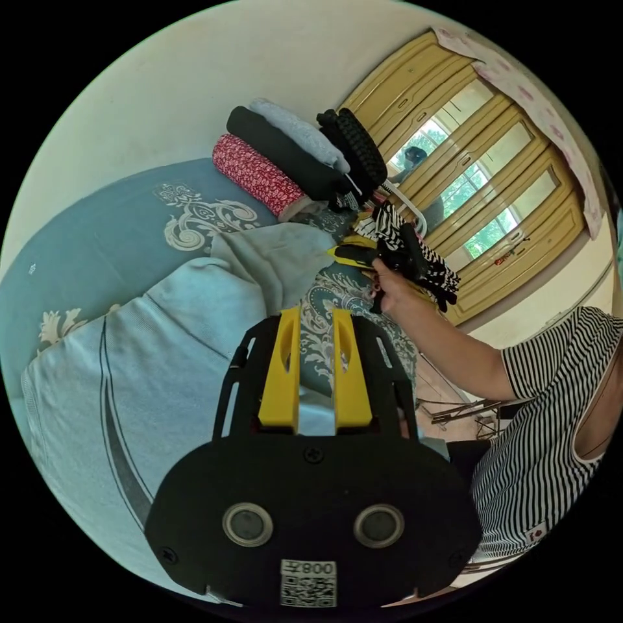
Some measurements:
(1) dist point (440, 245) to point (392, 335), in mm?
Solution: 1227 mm
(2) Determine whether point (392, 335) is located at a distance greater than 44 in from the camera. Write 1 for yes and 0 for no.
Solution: 0
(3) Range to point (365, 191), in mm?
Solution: 759 mm
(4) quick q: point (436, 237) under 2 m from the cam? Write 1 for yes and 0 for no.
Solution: 1
